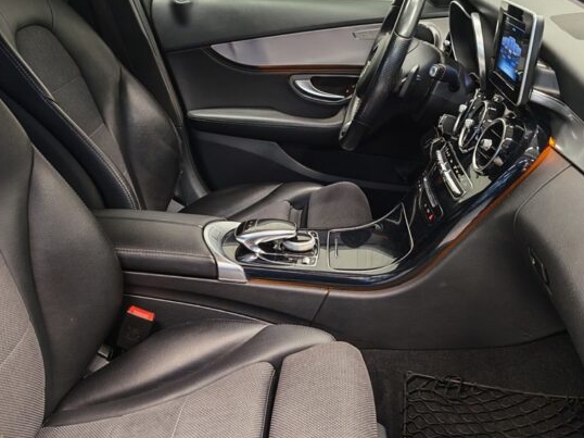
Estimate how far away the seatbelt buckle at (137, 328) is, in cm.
117.9
